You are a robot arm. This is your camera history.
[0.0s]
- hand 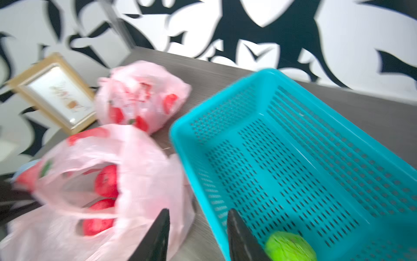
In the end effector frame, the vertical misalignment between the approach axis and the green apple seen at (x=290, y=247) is fifteen centimetres down.
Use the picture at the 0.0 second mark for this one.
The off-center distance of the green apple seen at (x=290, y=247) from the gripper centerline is thirteen centimetres right.
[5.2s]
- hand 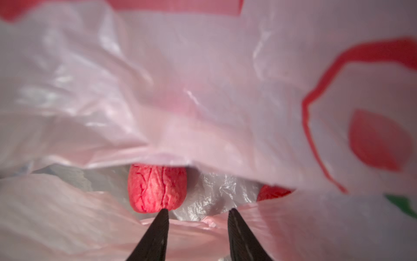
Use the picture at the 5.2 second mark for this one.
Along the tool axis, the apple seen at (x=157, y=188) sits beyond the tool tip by four centimetres.
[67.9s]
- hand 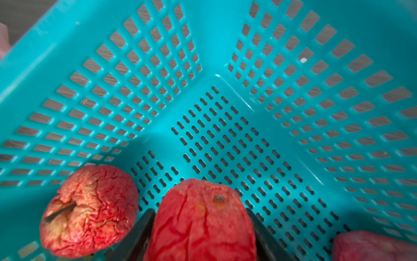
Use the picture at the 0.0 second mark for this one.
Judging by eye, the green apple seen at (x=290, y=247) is twenty-one centimetres from the camera.
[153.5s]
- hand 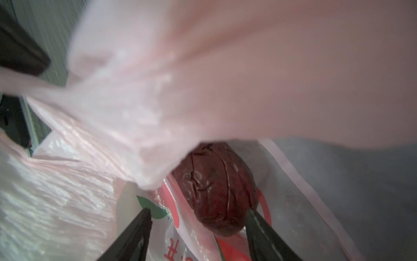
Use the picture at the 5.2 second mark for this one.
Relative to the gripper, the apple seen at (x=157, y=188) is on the left.
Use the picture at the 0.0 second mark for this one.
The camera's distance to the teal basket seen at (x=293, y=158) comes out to thirty-two centimetres.
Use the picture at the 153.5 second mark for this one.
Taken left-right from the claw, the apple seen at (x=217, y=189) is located one centimetre right.
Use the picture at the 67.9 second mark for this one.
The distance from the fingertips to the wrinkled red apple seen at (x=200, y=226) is three centimetres.
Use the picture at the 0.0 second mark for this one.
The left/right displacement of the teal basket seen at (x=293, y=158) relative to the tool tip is twenty centimetres right.
